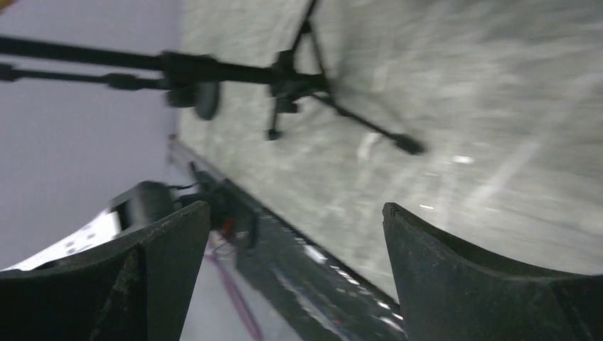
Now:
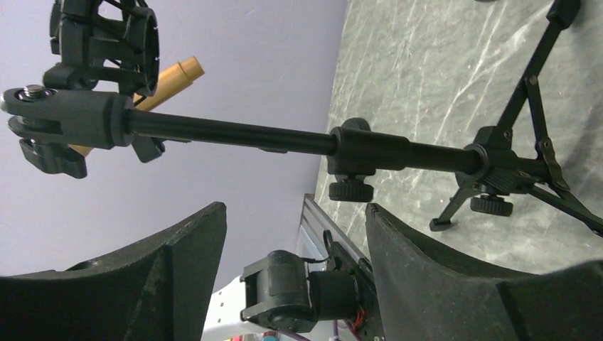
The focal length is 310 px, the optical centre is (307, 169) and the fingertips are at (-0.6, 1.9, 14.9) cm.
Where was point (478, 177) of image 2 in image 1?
[276, 87]
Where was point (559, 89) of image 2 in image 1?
[330, 26]
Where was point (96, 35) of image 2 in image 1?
out of view
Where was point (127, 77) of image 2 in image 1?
out of view
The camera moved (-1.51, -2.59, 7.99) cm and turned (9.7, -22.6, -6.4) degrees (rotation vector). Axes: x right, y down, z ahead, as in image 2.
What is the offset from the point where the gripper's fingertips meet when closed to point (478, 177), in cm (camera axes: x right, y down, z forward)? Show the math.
Same point in image 1: (276, 87)
Lens distortion: small
Corrected for the turn = (276, 87) rotated by (-9.7, 22.6, 6.4) degrees = (407, 143)
Shift in x = 407 - 478 = -71 px
Pixels from centre = 407 - 307 = 100 px
Depth = (focal length · move right - pixels from centre · move ahead) / shift = (310 · (-1.51) - 100 · 7.99) / (-71) = (-468.1 - 799) / (-71) = -1267.1 / (-71) = 17.8 cm
Right of the camera = (x - centre x) · depth / focal length = (478 - 307) · 17.8 / 310 = 9.8 cm
Down from the camera = (y - centre y) · depth / focal length = (177 - 169) · 17.8 / 310 = 0.5 cm
Offset = (right, down, depth) - fingertips = (9.8, 0.5, 17.8) - (-0.6, 1.9, 14.9) = (10.4, -1.4, 2.9) cm
Would closing now pinch that exact spot? no
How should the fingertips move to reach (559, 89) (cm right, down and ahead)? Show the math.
Same point in image 1: (330, 26)
Lens distortion: small
Corrected for the turn = (330, 26) rotated by (-9.7, 22.6, 6.4) degrees = (473, 83)
Shift in x = 473 - 559 = -86 px
Pixels from centre = 473 - 307 = 166 px
Depth = (focal length · move right - pixels from centre · move ahead) / shift = (310 · (-1.51) - 166 · 7.99) / (-86) = (-468.1 - 1326.34) / (-86) = -1794.44 / (-86) = 20.9 cm
Right of the camera ≈ 17.3 cm
Down from the camera ≈ -5.4 cm
Offset = (right, down, depth) - fingertips = (17.3, -5.4, 20.9) - (-0.6, 1.9, 14.9) = (17.9, -7.3, 6.0) cm
Would closing now pinch that exact spot? no
